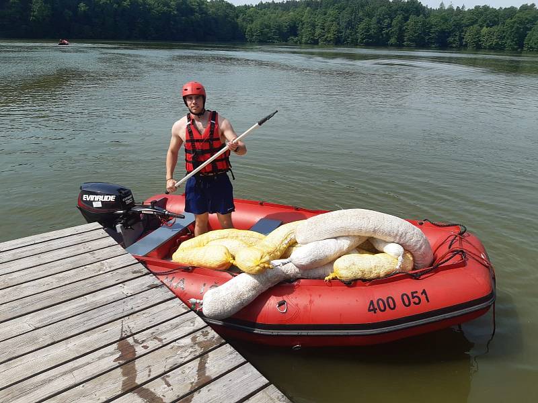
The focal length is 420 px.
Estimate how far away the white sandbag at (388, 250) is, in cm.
322.7
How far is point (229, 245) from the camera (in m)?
3.629
